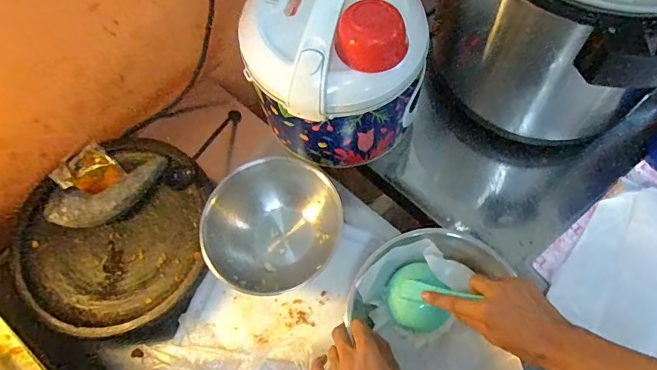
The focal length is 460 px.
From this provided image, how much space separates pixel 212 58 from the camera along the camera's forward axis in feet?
2.74

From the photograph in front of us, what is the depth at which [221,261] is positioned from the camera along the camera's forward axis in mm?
664

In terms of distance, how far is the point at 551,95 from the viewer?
29.33 inches

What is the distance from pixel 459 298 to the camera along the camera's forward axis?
1.747ft

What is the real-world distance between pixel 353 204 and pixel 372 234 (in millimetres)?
57

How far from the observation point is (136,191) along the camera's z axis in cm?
71.7

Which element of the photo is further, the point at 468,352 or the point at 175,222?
the point at 175,222

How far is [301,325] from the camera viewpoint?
26.16 inches

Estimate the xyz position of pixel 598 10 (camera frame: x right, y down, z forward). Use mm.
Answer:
(302, -196, 479)

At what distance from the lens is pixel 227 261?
66.9cm

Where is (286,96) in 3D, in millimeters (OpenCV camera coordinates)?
(-51, -112, 583)

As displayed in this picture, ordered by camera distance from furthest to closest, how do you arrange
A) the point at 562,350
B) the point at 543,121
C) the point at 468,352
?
the point at 543,121 → the point at 468,352 → the point at 562,350

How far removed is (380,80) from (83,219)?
0.47 meters

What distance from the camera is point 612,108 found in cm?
71.2

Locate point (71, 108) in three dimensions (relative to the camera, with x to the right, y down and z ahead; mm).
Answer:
(-383, -116, 728)

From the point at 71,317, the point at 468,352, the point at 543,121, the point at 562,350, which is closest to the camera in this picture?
the point at 562,350

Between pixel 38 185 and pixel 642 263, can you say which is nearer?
pixel 642 263

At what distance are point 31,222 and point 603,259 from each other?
2.849 ft

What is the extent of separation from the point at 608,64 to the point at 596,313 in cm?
36.5

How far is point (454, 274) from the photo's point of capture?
24.03 inches

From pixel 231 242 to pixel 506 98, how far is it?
1.723 ft

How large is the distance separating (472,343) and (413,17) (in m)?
0.45

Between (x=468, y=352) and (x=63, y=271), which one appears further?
(x=63, y=271)
